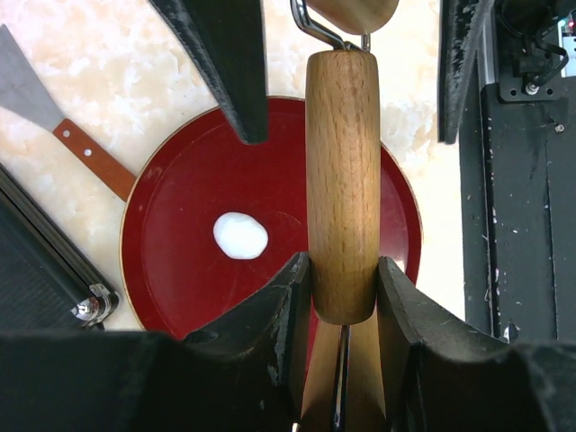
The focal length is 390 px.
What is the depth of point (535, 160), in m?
0.423
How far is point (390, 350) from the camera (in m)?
0.091
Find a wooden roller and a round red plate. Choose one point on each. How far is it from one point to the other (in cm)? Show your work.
Wooden roller: pixel (342, 71), depth ≈ 11.6 cm
Round red plate: pixel (210, 175), depth ≈ 41.0 cm
Gap in the image plane ≈ 13.9 cm
Depth gap = 41.0 - 11.6 = 29.4 cm
Straight-line distance = sqrt(gap in the image plane^2 + depth gap^2) = sqrt(13.9^2 + 29.4^2) = 32.5 cm
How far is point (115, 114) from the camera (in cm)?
41.4
